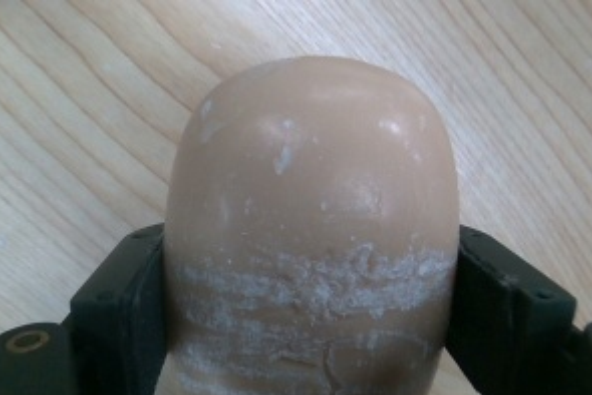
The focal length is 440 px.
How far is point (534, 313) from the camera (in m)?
0.066
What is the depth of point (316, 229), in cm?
6.7
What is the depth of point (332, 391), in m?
0.074
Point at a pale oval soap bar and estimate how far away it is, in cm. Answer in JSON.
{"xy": [312, 235], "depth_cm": 6.7}
